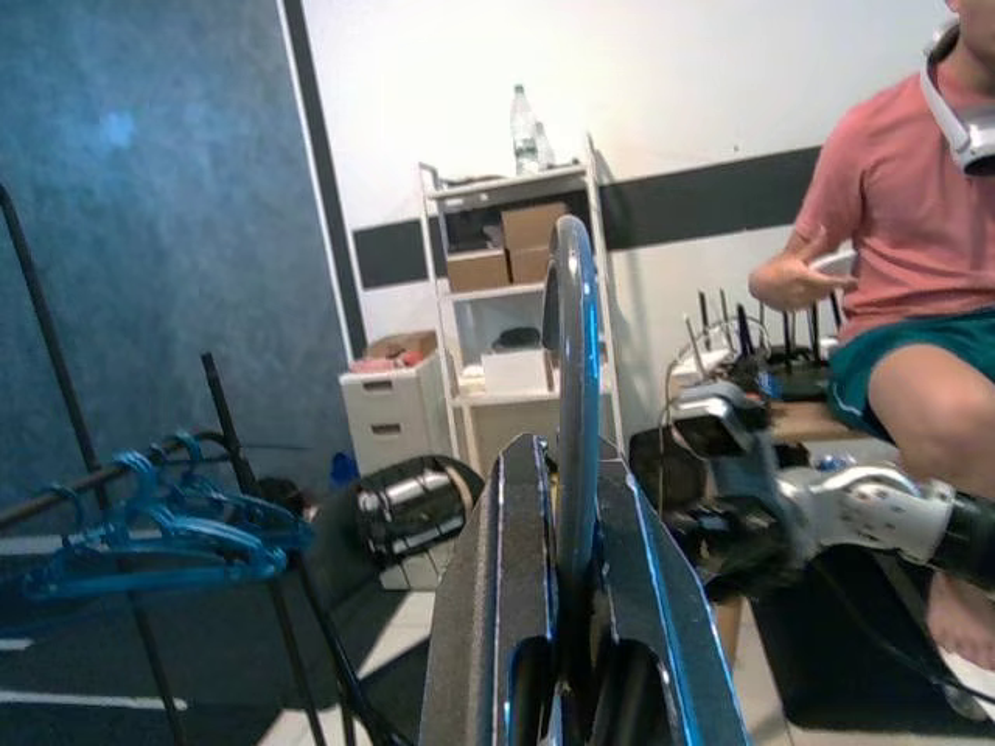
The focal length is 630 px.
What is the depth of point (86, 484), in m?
0.636
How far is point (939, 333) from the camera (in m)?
0.993
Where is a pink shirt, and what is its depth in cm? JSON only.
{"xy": [890, 190], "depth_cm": 100.7}
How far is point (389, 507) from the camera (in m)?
1.107
